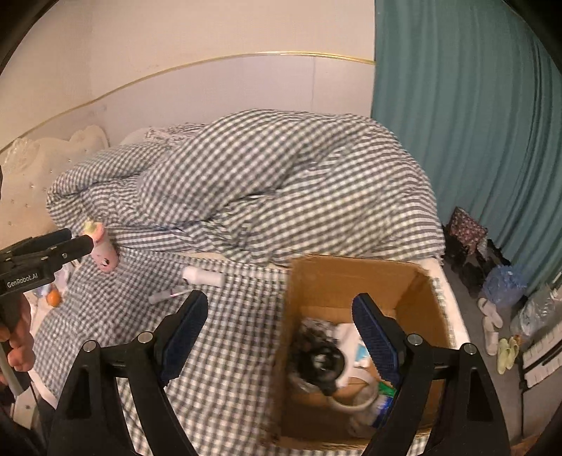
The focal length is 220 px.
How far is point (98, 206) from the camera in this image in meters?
0.52

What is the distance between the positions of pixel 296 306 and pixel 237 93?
1.18 metres

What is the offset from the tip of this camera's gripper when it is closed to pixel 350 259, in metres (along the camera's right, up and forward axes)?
(0.108, -0.002, 0.197)

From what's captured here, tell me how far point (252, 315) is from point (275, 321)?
0.05m

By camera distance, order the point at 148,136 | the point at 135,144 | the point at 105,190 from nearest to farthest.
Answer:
the point at 105,190 → the point at 135,144 → the point at 148,136

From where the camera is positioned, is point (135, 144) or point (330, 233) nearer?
point (330, 233)

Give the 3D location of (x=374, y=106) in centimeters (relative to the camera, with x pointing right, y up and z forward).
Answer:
(54.8, 74.8, 101.5)

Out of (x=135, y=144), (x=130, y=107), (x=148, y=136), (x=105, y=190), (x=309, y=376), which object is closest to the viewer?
(x=309, y=376)

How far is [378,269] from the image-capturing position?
328 mm

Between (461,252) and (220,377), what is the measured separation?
1685mm

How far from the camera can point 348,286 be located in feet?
1.21

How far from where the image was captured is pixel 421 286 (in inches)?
11.80

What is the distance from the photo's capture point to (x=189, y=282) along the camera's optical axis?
0.46m

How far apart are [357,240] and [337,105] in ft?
3.06

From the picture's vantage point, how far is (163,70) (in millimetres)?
926

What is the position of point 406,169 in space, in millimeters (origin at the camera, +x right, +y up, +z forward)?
(313, 164, 457)

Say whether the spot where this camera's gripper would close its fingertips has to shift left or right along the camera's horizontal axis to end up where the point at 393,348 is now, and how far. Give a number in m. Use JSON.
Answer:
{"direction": "right", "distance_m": 0.043}

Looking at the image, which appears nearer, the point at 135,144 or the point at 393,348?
the point at 393,348

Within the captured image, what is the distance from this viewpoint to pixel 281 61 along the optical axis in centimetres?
88.8

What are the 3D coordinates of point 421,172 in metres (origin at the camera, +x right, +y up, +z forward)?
(0.406, 0.182, 0.513)

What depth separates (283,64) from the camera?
0.90 m

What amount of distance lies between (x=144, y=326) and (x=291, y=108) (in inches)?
47.01

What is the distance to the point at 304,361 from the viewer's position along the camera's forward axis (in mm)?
265

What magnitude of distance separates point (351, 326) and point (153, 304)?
0.43m

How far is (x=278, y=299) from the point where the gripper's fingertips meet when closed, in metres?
0.32

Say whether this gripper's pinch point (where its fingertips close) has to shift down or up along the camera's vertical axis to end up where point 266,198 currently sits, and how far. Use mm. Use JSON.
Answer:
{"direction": "up", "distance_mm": 115}

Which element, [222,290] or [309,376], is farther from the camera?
[222,290]
